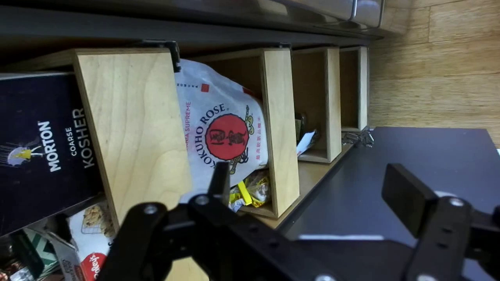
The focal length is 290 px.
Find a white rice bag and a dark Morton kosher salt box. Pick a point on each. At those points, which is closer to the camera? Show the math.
White rice bag: at (218, 128), depth ≈ 46.9 cm
Dark Morton kosher salt box: at (42, 148), depth ≈ 26.0 cm
Compare the depths: 26.0 < 46.9
Closer: dark Morton kosher salt box
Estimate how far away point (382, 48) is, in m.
1.236
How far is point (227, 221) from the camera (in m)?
0.095
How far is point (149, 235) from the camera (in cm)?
9.3
